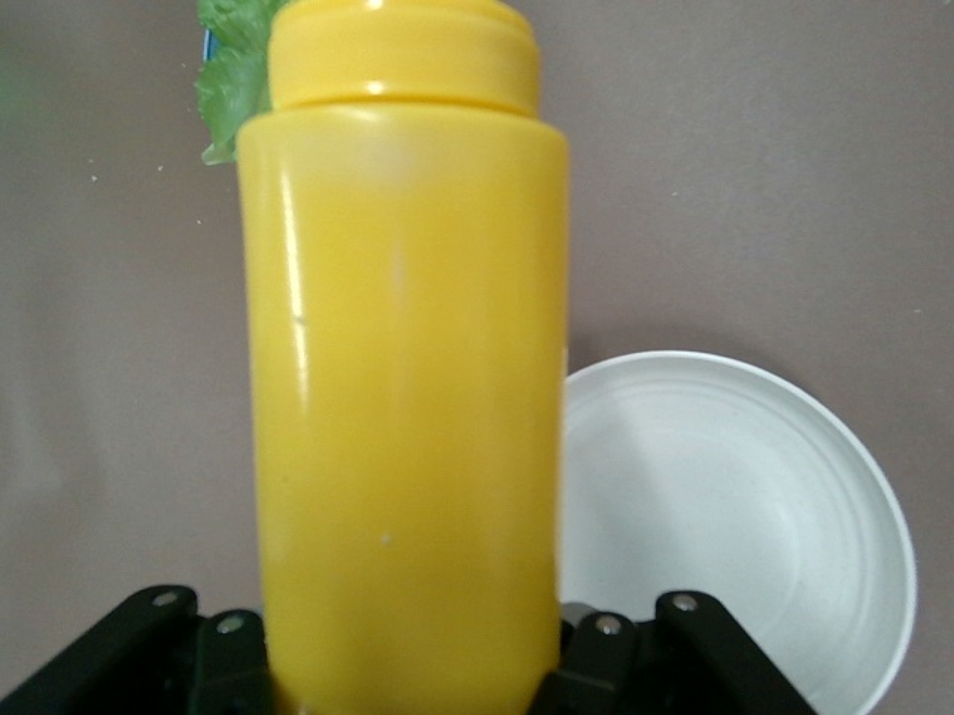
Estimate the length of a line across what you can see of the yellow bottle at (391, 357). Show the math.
Real size ≈ 4.4 cm
Edge pixels: (252, 357), (562, 357)
Size in the image = 562 − 252 = 310 px
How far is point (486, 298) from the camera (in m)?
0.07
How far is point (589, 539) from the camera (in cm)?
30.7
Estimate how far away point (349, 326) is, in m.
0.07
